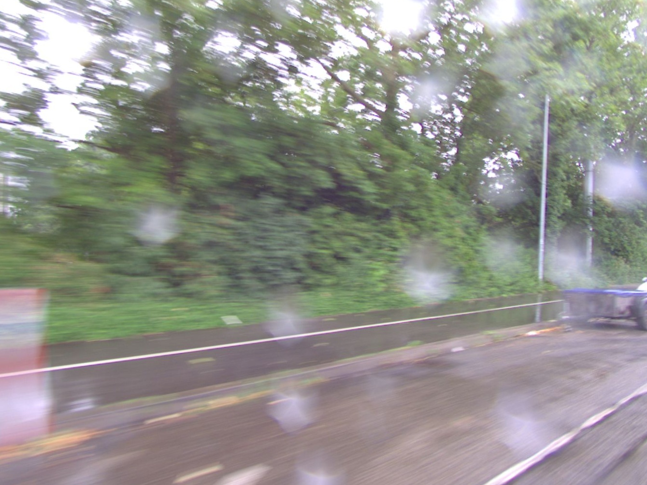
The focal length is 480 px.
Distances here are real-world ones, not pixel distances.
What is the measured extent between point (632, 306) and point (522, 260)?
870 cm

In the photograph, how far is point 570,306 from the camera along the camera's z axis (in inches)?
424

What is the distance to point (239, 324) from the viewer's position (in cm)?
886

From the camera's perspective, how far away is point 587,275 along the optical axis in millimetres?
23060

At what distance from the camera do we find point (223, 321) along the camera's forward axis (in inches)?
342

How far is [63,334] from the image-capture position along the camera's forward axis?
22.0ft

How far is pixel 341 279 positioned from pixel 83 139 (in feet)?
22.2

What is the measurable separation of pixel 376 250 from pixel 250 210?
3.78 metres

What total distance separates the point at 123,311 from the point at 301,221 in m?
4.53

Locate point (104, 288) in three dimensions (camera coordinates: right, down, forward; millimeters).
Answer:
(-3920, 782, 8220)

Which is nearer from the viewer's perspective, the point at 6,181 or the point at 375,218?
the point at 6,181

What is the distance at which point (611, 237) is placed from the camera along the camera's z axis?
90.8ft

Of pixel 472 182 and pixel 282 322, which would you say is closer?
pixel 282 322

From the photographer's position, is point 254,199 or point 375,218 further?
point 375,218

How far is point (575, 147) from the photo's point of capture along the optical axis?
27.0 meters

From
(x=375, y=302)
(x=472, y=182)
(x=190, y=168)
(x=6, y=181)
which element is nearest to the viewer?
(x=6, y=181)

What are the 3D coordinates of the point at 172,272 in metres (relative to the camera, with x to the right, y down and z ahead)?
(-3.20, 0.61, 9.92)

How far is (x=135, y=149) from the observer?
1078 centimetres

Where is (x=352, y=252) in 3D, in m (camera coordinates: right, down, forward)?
(0.71, 0.26, 12.29)

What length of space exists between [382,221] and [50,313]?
9531 mm

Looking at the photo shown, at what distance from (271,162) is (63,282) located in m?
4.46

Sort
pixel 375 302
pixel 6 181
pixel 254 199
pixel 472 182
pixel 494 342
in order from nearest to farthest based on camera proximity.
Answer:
pixel 6 181, pixel 494 342, pixel 254 199, pixel 375 302, pixel 472 182

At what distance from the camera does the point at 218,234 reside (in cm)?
935
